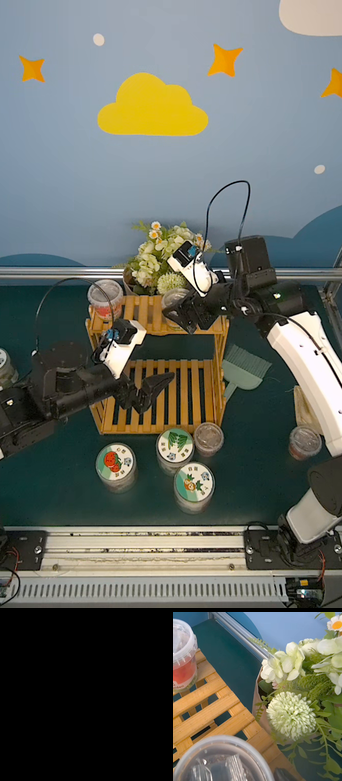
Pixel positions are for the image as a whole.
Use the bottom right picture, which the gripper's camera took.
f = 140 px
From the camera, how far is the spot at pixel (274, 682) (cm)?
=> 24.4 centimetres
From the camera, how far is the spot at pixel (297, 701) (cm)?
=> 20.8 centimetres
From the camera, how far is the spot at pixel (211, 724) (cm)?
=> 17.6 centimetres
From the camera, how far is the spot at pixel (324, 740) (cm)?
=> 20.0 centimetres
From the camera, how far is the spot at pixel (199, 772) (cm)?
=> 8.2 centimetres
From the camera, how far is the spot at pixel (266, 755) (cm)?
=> 16.6 centimetres
